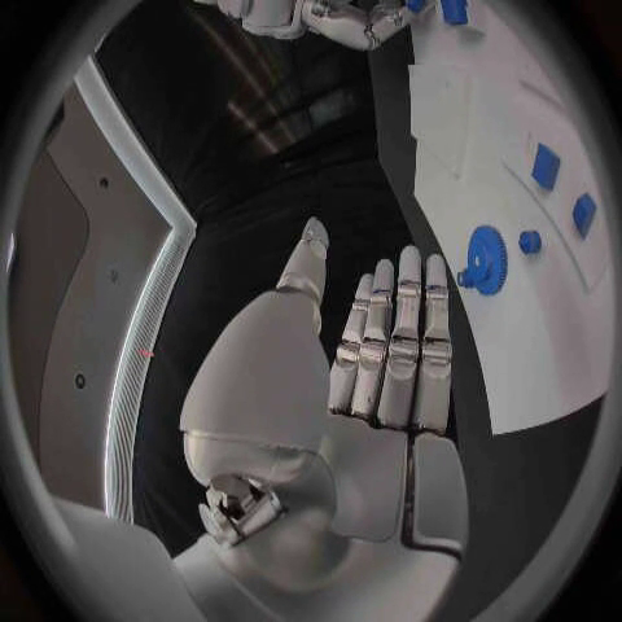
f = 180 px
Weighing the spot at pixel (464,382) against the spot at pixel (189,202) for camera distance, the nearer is the spot at pixel (464,382).
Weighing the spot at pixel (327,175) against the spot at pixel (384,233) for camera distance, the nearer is the spot at pixel (384,233).
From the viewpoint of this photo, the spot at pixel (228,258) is 117.1 centimeters away.
